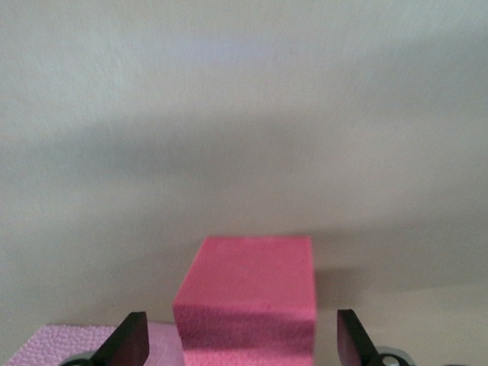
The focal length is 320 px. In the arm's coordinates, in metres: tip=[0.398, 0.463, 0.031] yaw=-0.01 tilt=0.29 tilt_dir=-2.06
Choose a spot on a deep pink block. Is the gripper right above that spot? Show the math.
Deep pink block: at (244, 303)
Spot straight below the gripper: (243, 315)
Error right in the image ≈ 0.006 m
Error up in the image ≈ 0.027 m
Image right, in the arm's axes = (cos(yaw), sin(yaw)) = (cos(-0.01), sin(-0.01)) = (1.000, -0.010)
Image up, in the arm's axes = (-sin(yaw), cos(yaw)) = (0.010, 1.000)
Move = error right × image right + error up × image up = 0.006 × (1.000, -0.010) + 0.027 × (0.010, 1.000) = (0.006, 0.027) m
Target = tip + move = (0.398, 0.463) + (0.006, 0.027) = (0.404, 0.490) m
Length of the move = √(0.006² + 0.027²) = 0.028 m
Lined up (within 0.02 m)? 0.028 ≥ 0.02, so no
